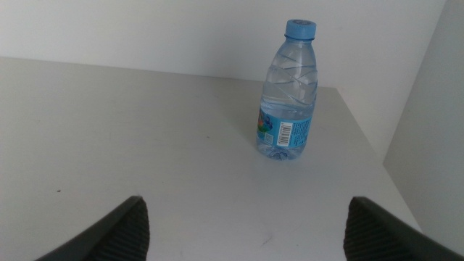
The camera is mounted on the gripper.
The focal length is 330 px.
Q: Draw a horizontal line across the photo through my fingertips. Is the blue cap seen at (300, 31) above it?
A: Yes.
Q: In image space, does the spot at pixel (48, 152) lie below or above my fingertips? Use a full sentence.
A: The spot at pixel (48, 152) appears above the fingertips in the image.
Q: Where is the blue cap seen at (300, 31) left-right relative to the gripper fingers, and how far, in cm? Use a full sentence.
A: Taken left-right from the claw, the blue cap seen at (300, 31) is located 6.5 centimetres right.
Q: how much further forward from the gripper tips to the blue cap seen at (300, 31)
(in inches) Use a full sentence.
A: The remaining forward travel before the fingers are even with the blue cap seen at (300, 31) is 10.3 inches.
